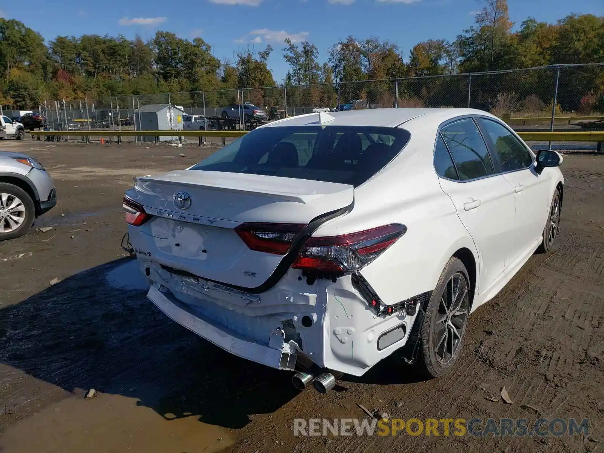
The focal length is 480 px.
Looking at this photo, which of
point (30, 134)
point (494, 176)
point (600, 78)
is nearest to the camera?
point (494, 176)

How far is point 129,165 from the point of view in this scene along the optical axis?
1642cm

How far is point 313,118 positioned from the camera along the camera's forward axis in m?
3.91

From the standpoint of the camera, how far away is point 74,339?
3.82 metres

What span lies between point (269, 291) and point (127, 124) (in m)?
34.4

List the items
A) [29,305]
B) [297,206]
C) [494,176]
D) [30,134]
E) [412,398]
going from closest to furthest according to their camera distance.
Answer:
[297,206], [412,398], [494,176], [29,305], [30,134]

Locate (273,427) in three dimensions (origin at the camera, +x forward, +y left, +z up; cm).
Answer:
(273, 16, -115)

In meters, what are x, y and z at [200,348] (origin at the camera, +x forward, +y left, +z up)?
(3.64, 0.77, -0.93)

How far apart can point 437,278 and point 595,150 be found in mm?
15460

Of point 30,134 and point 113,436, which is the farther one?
point 30,134

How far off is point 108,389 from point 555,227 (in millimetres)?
5082

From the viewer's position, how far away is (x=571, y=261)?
525cm

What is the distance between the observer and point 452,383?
308 cm

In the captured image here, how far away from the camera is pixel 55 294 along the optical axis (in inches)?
189

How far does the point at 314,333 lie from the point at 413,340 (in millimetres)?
701

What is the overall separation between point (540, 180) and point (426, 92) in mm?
14186

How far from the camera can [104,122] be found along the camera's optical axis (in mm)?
34562

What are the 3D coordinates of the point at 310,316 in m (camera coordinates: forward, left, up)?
(2.39, -0.04, -0.45)

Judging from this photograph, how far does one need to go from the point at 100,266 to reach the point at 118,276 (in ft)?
1.71

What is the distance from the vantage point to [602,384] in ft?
9.84

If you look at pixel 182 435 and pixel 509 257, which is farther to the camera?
pixel 509 257

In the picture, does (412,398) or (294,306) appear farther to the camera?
(412,398)

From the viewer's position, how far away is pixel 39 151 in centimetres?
2483
